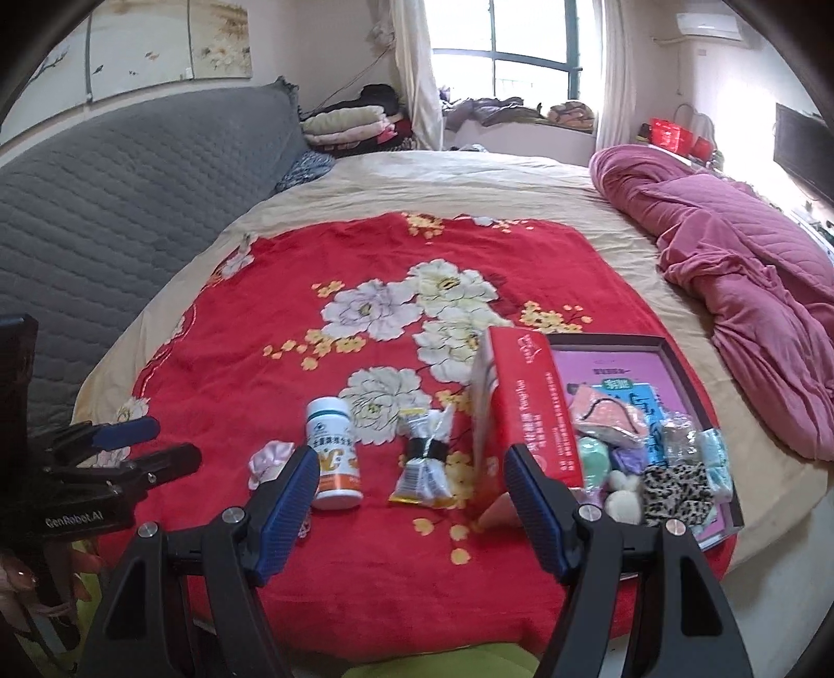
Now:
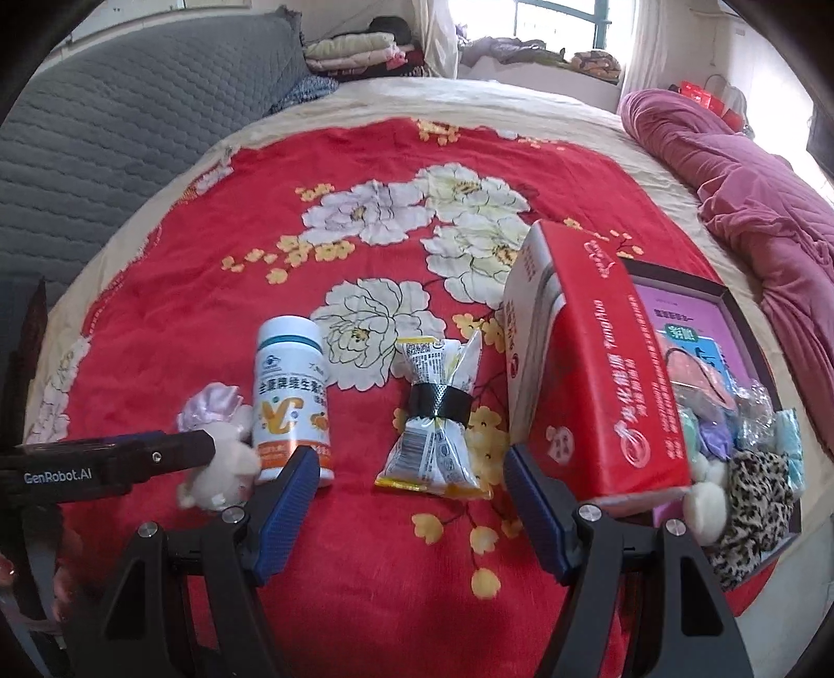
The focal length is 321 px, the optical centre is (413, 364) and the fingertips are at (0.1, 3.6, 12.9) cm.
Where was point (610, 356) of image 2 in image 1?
[523, 415]
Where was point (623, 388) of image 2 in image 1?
[529, 433]
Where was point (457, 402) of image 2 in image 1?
[438, 448]
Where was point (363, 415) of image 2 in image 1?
[380, 460]
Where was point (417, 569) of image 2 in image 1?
[416, 552]
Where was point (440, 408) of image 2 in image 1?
[427, 452]
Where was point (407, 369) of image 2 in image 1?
[406, 430]
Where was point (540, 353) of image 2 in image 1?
[486, 416]
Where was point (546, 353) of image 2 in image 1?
[487, 416]
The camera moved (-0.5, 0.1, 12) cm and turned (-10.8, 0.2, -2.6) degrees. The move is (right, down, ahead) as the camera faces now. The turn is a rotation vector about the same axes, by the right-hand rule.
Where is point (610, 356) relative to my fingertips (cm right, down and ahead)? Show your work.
In image 1: (523, 415)
Lens distortion: too large to triangulate
Estimated depth ≈ 13.0 cm
Right of the camera ≈ 9.2 cm
Down from the camera ≈ -0.4 cm
From the fingertips = (right, down, depth) − fingertips = (9.2, -0.4, 13.0) − (0.1, 3.6, 12.9) = (9.1, -4.0, 0.1) cm
Would the fingertips close on that exact spot? no
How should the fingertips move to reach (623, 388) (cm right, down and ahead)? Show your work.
In image 1: (529, 433)
Lens distortion: too large to triangulate
Estimated depth ≈ 12.1 cm
Right of the camera ≈ 9.4 cm
Down from the camera ≈ 1.1 cm
From the fingertips = (right, down, depth) − fingertips = (9.4, 1.1, 12.1) − (0.1, 3.6, 12.9) = (9.3, -2.5, -0.8) cm
Would the fingertips close on that exact spot? no
